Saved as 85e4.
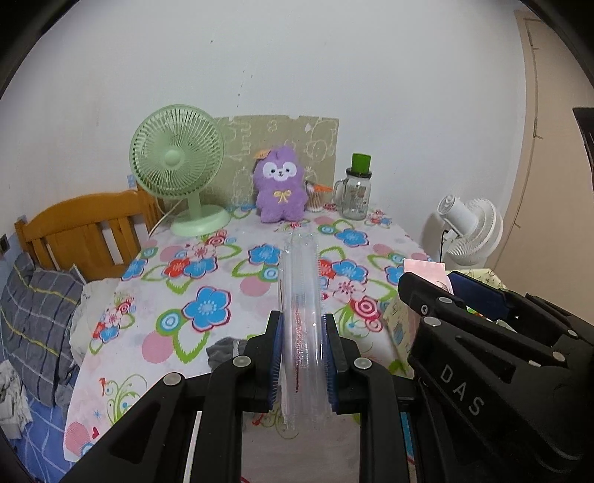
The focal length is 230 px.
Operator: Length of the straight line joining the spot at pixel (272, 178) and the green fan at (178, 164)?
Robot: 25.5 cm
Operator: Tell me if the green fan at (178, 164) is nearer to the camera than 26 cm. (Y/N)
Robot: N
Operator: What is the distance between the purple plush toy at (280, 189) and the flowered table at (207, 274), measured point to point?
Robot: 29.2 cm
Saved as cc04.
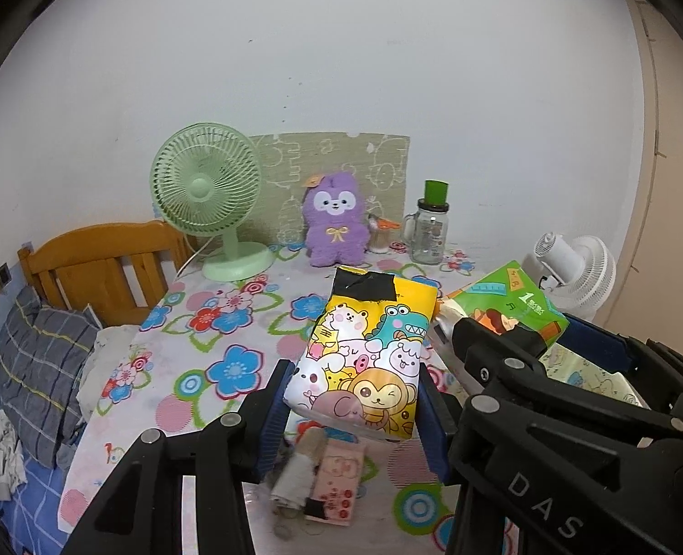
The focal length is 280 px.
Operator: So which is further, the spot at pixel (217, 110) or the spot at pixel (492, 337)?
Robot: the spot at pixel (217, 110)
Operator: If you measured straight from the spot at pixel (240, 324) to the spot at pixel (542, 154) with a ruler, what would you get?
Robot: 91.6 cm
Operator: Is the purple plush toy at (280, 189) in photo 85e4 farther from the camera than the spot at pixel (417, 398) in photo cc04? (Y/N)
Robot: Y
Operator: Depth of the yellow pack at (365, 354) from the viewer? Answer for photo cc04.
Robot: 10.5 cm
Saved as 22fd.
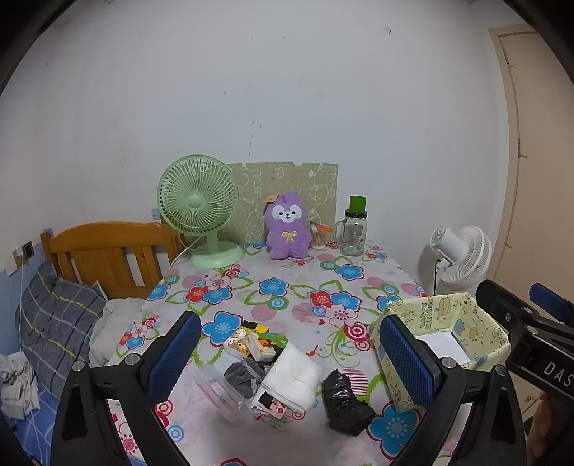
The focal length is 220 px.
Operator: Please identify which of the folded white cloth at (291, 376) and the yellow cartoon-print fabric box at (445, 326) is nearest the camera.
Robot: the folded white cloth
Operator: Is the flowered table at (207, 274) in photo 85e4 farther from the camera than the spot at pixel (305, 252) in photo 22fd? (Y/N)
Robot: N
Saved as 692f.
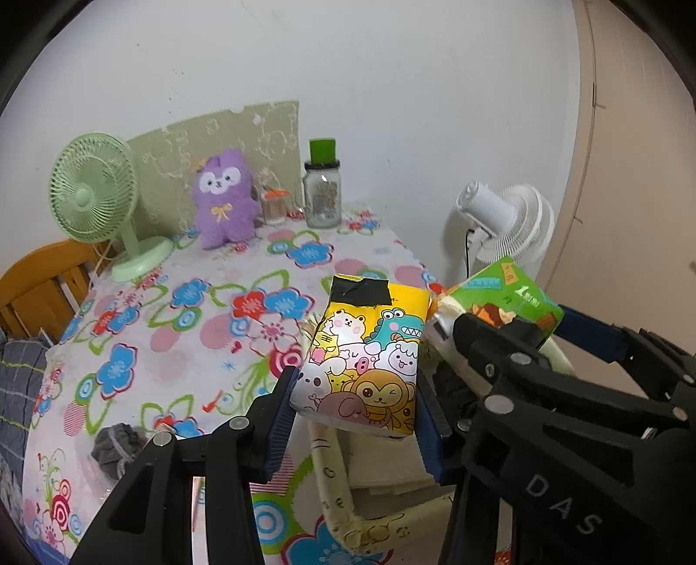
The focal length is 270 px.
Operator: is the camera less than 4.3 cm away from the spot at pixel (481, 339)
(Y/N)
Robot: N
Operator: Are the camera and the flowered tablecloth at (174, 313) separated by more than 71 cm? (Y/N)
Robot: N
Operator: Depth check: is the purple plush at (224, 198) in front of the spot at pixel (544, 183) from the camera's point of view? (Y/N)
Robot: Y
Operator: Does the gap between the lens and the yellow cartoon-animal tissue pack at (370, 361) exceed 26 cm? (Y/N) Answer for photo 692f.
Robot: N
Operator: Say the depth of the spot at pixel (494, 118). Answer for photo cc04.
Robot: 58.2 cm
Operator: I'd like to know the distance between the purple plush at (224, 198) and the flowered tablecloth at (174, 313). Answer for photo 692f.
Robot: 25.4 cm
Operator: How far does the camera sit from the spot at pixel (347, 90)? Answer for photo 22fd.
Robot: 60.0 cm
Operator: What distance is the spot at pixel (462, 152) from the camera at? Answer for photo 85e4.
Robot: 69.5 cm
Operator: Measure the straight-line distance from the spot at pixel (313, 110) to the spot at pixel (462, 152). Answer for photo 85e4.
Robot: 65.2 cm
